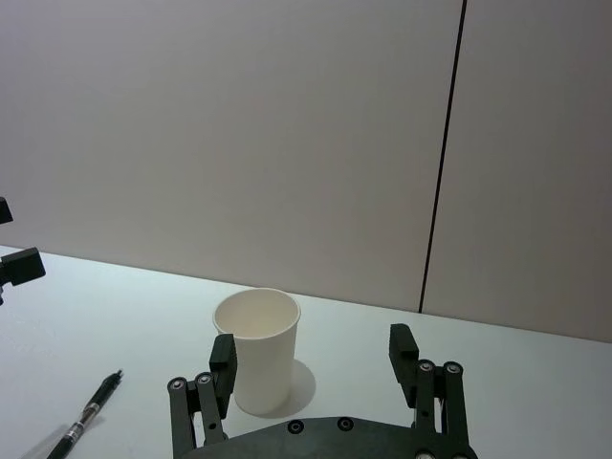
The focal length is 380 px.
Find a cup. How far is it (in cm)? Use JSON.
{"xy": [256, 349], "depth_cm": 34.8}
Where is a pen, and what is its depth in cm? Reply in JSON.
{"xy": [91, 412], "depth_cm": 40.0}
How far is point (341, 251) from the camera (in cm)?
55.8
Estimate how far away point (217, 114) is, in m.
0.524
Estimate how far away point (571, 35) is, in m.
0.367
